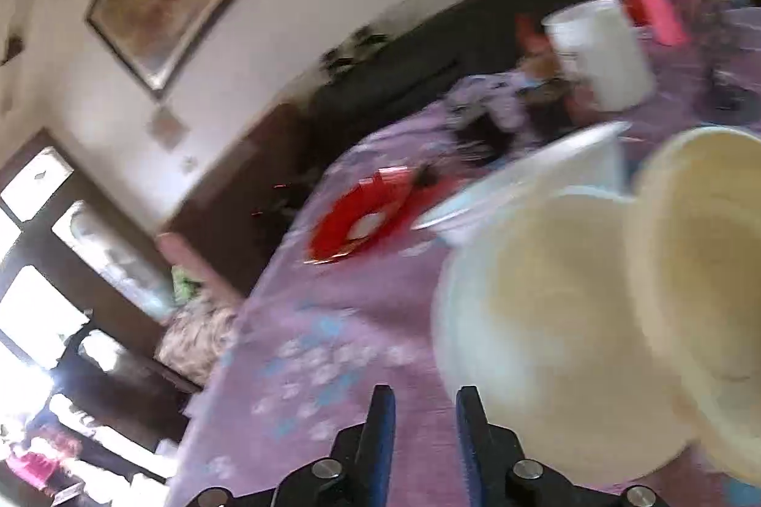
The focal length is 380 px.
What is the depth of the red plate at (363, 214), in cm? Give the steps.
Real size ≈ 16.6 cm
Edge pixels: (308, 258), (413, 172)
Size in the image = √((413 − 308)² + (258 − 172)²) = 136 px
Distance = focal length × real size ÷ size in the image = 380 × 16.6 ÷ 136 = 46.4 cm
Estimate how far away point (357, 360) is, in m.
0.306
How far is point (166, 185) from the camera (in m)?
2.355
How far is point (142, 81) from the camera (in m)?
1.608
